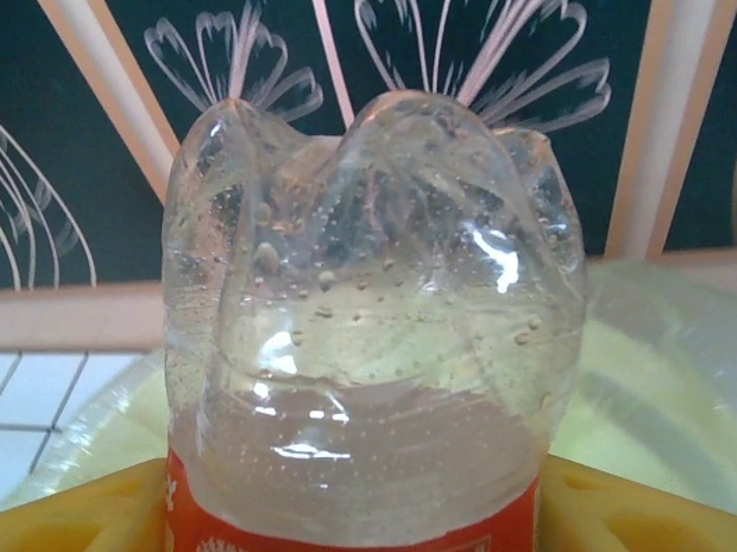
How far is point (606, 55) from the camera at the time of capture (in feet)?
1.08

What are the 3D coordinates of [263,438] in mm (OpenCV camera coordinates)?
(-14, 21, 71)

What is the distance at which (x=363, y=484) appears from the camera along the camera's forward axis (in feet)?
0.23

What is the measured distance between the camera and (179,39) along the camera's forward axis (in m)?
0.34

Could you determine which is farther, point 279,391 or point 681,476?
point 681,476

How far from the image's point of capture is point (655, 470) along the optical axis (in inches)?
8.68

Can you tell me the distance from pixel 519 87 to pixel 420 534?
0.33 m

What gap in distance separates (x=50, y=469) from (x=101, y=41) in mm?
272

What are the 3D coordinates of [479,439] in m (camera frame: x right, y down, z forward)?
(0.015, 0.023, 0.077)

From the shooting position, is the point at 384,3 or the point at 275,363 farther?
the point at 384,3

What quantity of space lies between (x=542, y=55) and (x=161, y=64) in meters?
0.24

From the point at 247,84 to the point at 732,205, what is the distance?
0.35 m

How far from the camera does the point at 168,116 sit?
38.5cm

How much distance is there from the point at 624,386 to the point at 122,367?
0.56 meters

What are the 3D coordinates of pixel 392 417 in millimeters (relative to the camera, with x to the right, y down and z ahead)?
(3, 19, 74)

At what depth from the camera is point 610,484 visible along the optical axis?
0.08 metres

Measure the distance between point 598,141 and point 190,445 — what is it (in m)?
0.36

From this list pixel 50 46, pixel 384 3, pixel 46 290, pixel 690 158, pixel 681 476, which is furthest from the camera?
pixel 46 290

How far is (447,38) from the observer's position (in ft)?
1.08

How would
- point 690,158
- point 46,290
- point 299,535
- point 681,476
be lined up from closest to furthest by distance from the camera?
point 299,535 → point 681,476 → point 690,158 → point 46,290

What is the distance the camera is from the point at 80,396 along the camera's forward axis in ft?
1.98

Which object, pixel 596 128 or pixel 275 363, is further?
pixel 596 128

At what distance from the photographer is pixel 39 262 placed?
1.733 ft
